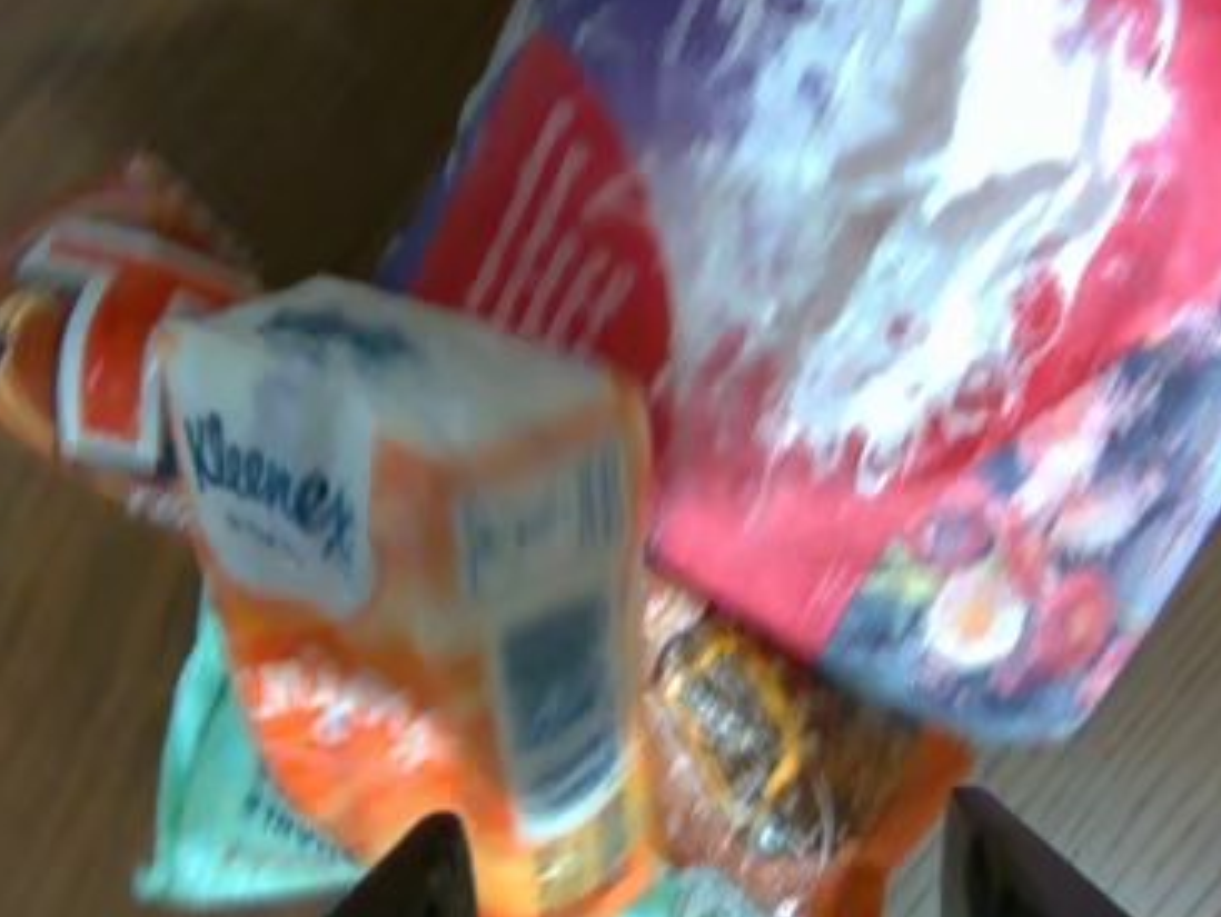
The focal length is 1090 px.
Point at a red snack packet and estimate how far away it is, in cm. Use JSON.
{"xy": [11, 345], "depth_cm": 13.6}
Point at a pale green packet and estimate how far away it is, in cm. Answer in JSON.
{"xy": [241, 851], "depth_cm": 17.4}
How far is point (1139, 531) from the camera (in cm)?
14.9
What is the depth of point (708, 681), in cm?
16.1
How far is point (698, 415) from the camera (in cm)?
14.9
